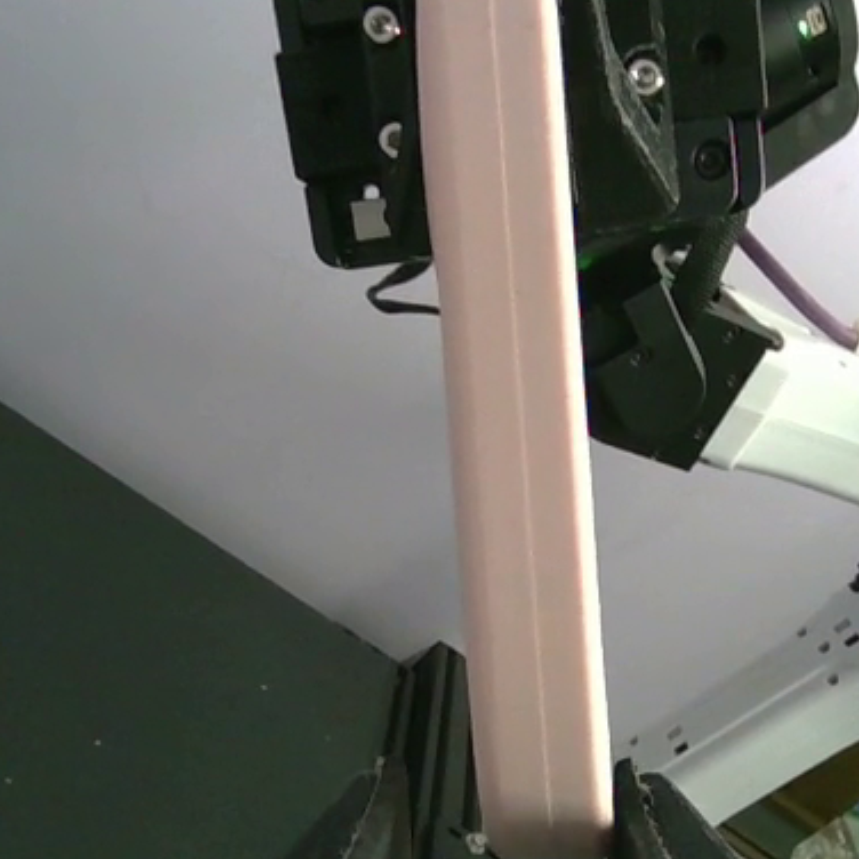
As shown by the wrist cam, the gripper reaches the pale pink phone case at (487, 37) in aim by moving up.
Moving straight along its axis, the tool tip reaches the level of the pale pink phone case after 2.0 cm.
Taken left-right from the claw, the pale pink phone case is located 0.2 cm to the left.
